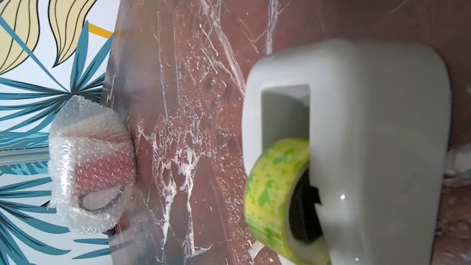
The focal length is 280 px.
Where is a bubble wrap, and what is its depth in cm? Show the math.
Pixel: (92, 151)
Endpoints: (92, 101), (92, 233)
Apparent size = 233 - 101 = 132 px
Physical size ≈ 19.4 cm
Distance = focal length × physical size / apparent size = 280 × 19.4 / 132 = 41.2 cm
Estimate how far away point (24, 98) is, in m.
0.574
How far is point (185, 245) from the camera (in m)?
0.314
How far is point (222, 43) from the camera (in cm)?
20.3
